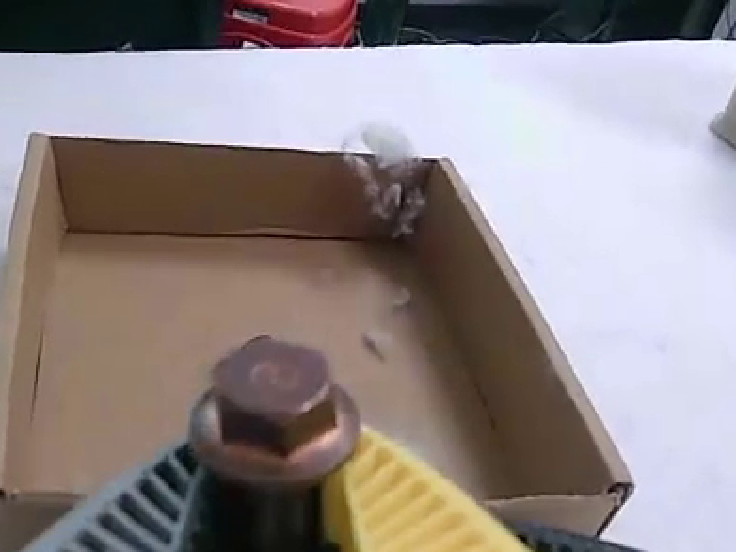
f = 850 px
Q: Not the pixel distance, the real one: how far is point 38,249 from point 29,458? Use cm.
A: 7.6 cm.
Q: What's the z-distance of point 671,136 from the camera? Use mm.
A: 516 mm.
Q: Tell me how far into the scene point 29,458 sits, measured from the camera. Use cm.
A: 24.9 cm.
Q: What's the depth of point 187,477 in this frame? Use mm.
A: 111 mm.
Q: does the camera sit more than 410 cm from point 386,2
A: No.
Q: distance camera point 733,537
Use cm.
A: 27.5 cm.
